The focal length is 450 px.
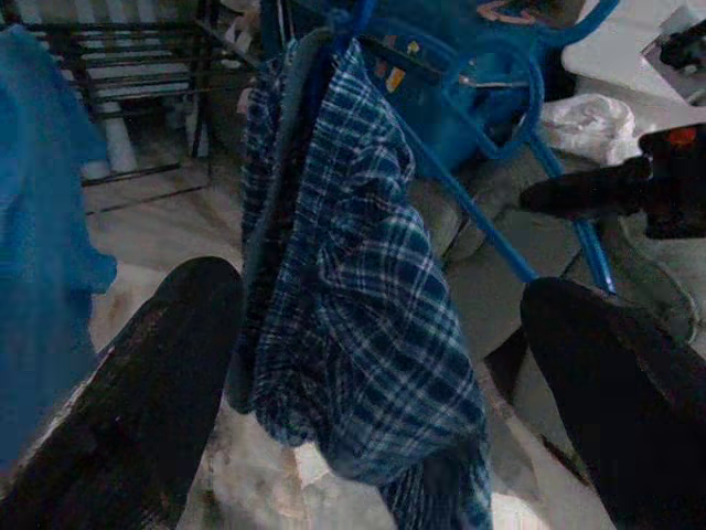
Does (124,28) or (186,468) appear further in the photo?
(124,28)

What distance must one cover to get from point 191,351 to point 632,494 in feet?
0.237

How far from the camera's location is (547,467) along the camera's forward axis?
93.7cm

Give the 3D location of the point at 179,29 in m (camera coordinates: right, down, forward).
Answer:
(-0.414, -0.551, 1.030)

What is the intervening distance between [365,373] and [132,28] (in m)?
1.174

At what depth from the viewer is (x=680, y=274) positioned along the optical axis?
1.947ft

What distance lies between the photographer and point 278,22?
0.832 m

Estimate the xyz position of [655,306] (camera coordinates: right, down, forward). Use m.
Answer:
(0.437, 0.060, 0.643)

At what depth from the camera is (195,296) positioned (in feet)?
0.256

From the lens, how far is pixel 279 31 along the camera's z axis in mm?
836

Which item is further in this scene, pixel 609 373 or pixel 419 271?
pixel 419 271

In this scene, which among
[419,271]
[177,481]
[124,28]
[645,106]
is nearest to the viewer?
[177,481]

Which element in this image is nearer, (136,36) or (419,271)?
(419,271)

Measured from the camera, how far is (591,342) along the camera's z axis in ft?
0.255

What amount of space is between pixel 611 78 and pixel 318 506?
34.93 inches

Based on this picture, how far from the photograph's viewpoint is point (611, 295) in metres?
0.084

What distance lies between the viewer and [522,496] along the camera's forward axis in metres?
0.889

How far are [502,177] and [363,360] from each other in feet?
2.002

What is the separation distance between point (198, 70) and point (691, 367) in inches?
46.68

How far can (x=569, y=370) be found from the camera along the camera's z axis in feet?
0.273

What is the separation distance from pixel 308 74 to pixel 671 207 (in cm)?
21.8

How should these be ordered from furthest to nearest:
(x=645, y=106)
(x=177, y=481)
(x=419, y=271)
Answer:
(x=645, y=106)
(x=419, y=271)
(x=177, y=481)

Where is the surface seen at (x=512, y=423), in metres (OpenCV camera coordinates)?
(0.349, 0.355, 0.993)
